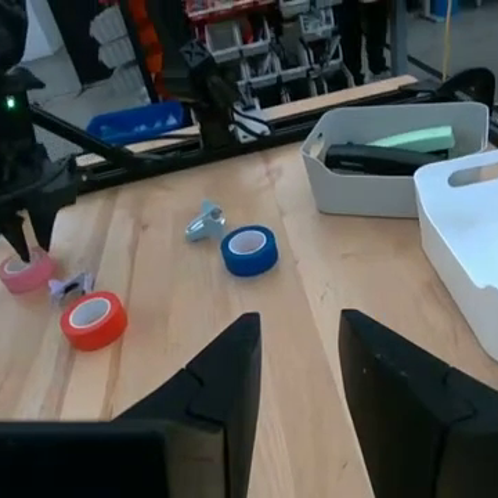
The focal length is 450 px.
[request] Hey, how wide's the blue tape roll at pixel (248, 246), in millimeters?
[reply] 56 mm
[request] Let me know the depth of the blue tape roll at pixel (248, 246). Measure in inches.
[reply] 19.9 in
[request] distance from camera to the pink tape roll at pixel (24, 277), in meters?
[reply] 0.538 m
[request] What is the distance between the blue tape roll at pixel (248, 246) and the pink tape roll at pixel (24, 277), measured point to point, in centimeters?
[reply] 27.5 cm
